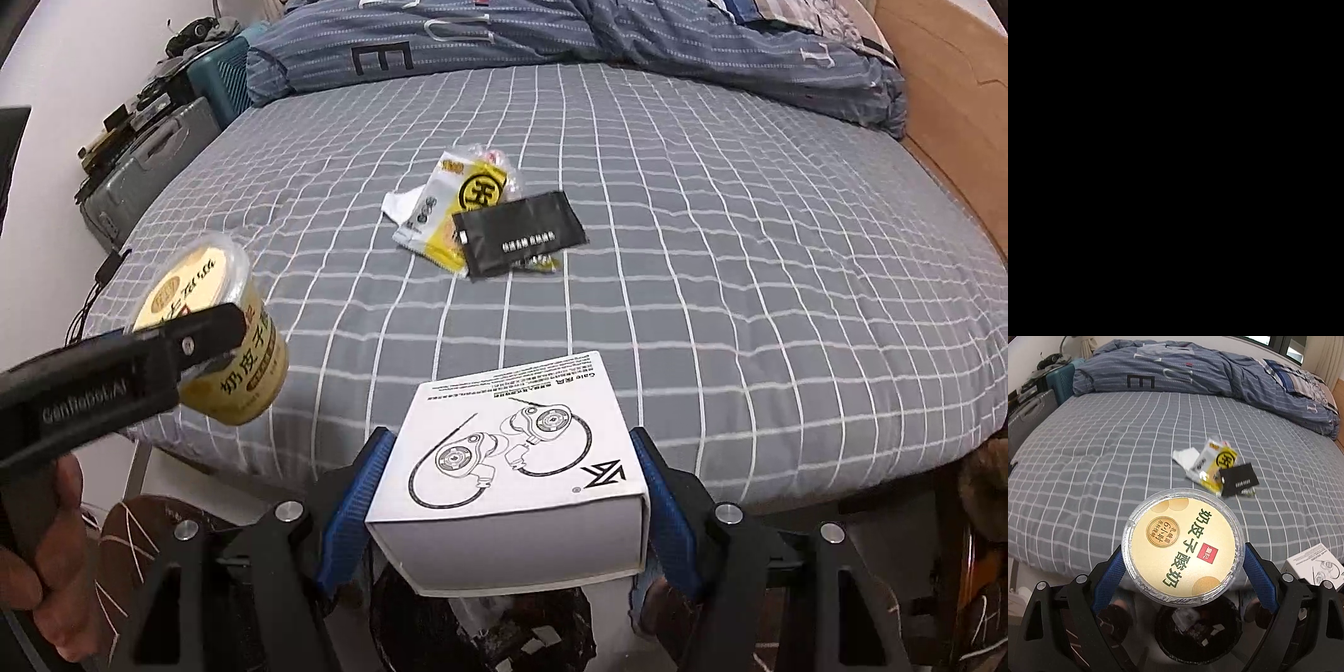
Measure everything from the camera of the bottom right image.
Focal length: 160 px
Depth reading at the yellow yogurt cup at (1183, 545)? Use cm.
About 10.2cm

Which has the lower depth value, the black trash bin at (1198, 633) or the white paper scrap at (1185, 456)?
The white paper scrap

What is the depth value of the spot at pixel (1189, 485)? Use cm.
About 34.2cm

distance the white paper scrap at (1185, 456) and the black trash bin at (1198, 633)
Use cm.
About 62.8cm

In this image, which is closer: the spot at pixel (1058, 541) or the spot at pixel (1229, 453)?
The spot at pixel (1058, 541)

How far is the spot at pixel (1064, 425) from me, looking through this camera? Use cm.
About 47.4cm

